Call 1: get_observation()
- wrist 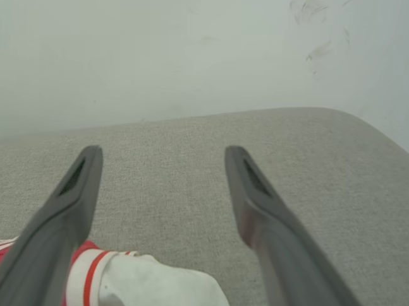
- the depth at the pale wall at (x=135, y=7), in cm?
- Approx. 50.4 cm
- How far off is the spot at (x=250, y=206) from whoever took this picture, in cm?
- Approx. 8.6 cm
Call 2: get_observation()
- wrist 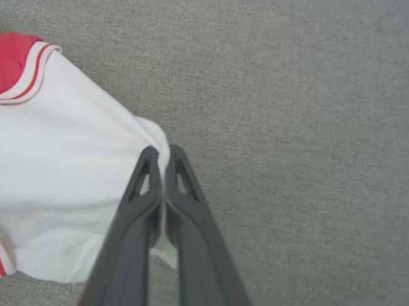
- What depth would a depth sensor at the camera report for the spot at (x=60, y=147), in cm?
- Approx. 12.6 cm
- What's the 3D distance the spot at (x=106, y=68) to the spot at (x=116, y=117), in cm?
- Approx. 8.2 cm
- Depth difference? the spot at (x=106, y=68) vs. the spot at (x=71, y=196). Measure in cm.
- Approx. 7.3 cm
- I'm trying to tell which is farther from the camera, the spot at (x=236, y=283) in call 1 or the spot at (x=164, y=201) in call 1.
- The spot at (x=164, y=201) in call 1
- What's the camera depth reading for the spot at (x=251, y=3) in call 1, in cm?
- Approx. 53.5 cm
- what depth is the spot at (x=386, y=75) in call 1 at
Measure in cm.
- Approx. 65.6 cm
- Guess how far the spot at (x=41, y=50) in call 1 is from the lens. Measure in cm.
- Approx. 51.4 cm
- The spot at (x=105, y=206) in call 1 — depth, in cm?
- Approx. 28.8 cm
